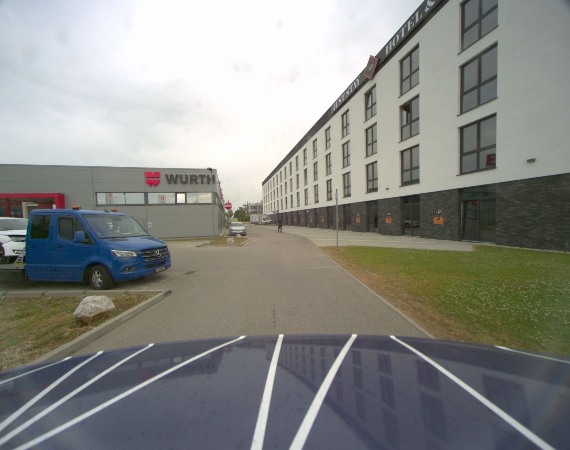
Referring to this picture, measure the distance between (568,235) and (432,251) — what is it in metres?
4.17

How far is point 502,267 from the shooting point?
21.8 ft

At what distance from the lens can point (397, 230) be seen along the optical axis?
16195 mm

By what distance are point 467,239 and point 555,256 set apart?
3786mm

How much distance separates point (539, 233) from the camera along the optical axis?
8824 mm

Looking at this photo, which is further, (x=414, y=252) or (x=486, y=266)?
(x=414, y=252)

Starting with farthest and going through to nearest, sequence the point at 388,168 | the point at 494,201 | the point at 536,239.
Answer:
1. the point at 388,168
2. the point at 494,201
3. the point at 536,239

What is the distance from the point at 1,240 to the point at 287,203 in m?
42.1

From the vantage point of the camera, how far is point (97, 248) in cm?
546

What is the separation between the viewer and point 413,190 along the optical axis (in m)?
14.7

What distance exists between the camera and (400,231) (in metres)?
15.9

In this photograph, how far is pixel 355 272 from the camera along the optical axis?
6943 millimetres

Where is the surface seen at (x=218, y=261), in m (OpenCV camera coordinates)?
(-3.07, 1.68, 9.91)

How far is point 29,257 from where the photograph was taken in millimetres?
5699

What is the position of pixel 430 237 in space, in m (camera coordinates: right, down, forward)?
(8.98, 0.77, 13.48)

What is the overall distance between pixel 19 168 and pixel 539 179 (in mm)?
32547

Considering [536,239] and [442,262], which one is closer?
[442,262]

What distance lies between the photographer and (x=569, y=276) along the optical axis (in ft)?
18.0

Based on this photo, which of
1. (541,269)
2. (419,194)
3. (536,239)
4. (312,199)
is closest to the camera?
(541,269)

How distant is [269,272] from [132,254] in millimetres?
4063

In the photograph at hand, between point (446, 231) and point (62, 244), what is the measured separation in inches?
654

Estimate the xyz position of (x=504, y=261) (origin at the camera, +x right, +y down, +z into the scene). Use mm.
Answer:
(7433, 1219, 7417)

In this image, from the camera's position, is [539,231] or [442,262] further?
[539,231]
